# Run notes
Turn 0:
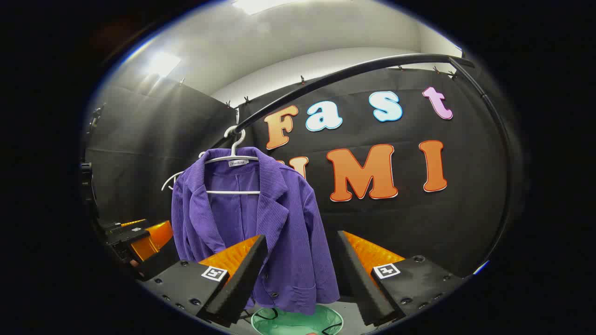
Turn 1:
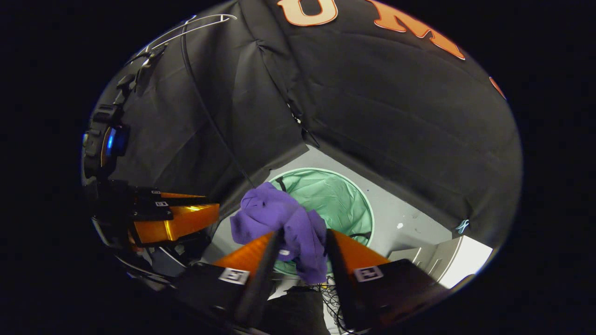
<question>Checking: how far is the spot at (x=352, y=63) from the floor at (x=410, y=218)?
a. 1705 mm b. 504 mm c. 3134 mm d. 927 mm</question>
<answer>d. 927 mm</answer>
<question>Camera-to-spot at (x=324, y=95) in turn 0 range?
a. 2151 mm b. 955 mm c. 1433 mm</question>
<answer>b. 955 mm</answer>
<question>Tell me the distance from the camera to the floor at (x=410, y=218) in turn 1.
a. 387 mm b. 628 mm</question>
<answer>b. 628 mm</answer>
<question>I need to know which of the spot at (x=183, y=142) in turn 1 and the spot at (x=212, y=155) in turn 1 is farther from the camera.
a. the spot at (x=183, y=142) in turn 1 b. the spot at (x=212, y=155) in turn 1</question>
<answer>b. the spot at (x=212, y=155) in turn 1</answer>
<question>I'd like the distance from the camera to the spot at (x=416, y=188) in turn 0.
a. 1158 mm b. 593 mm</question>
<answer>b. 593 mm</answer>
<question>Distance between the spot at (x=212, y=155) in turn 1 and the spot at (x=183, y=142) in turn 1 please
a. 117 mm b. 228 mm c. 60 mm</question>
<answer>b. 228 mm</answer>
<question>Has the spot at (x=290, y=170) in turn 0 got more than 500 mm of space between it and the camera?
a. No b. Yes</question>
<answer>a. No</answer>
